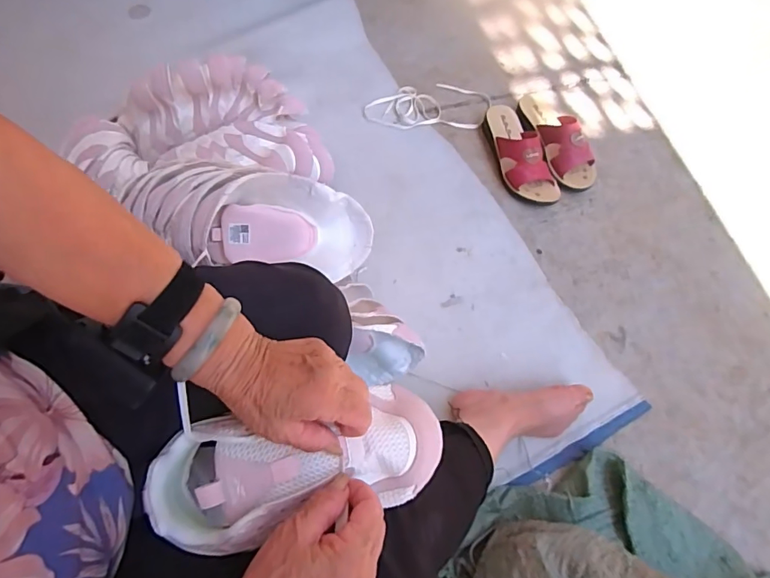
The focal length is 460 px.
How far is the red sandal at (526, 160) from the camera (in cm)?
87.8
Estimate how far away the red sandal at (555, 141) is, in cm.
89.5
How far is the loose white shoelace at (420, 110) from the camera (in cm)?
95.7
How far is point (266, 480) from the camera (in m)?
0.337
